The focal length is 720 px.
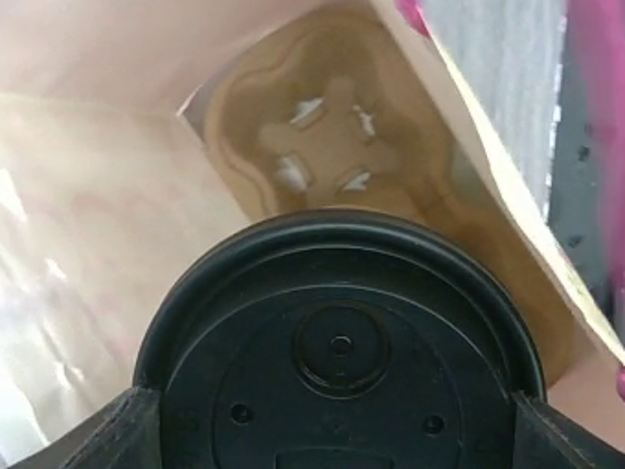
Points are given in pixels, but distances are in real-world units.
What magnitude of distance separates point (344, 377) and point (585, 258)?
0.278 m

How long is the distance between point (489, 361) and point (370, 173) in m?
0.233

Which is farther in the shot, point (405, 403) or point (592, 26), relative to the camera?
point (592, 26)

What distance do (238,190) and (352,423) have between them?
236 millimetres

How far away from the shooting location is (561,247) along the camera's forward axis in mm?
382

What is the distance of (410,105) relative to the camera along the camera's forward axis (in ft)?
1.159

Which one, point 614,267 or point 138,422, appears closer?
point 138,422

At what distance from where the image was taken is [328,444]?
0.467 feet

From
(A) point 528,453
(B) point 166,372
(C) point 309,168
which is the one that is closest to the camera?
(A) point 528,453

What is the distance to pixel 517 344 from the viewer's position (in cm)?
14.0

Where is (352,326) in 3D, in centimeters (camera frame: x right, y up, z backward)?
(0.8, -1.8, -13.8)

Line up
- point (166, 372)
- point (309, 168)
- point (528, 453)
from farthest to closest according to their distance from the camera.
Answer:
point (309, 168)
point (166, 372)
point (528, 453)

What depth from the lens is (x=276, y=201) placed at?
0.368 metres

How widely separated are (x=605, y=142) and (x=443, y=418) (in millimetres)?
279

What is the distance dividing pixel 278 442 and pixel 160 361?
0.095 feet

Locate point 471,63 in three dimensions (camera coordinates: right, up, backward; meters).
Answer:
(0.083, 0.088, -0.381)

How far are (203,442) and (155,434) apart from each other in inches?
0.49

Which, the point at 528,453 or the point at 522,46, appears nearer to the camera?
the point at 528,453

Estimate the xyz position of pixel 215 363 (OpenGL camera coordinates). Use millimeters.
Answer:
(-19, -25, -139)

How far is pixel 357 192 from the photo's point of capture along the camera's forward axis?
0.363 m

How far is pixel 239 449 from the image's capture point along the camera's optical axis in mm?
144

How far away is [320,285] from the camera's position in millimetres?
132

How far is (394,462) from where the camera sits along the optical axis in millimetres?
142
